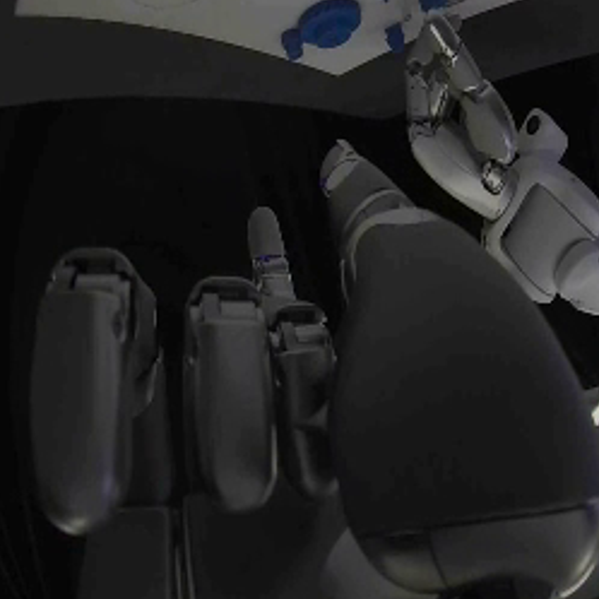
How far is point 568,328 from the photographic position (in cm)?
92.6

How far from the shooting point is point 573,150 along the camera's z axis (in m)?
0.849

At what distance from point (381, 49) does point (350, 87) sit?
0.142 m

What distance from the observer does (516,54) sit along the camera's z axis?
1.392 feet

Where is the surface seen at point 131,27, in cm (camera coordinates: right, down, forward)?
(-13.6, -16.0, 19.5)

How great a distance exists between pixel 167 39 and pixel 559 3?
0.460 m

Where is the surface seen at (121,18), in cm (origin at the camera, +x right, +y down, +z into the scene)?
(-13.4, -15.5, 17.8)

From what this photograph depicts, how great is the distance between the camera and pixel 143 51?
9.13 inches

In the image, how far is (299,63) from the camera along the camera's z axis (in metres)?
0.357

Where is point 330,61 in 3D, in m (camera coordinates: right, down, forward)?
(0.034, -0.244, 0.366)

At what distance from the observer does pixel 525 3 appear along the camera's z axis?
257 millimetres

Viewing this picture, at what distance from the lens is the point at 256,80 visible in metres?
0.372

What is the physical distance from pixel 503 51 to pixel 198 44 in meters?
0.497

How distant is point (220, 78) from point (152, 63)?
0.307ft

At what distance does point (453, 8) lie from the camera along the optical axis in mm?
258

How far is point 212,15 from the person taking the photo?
0.214 m
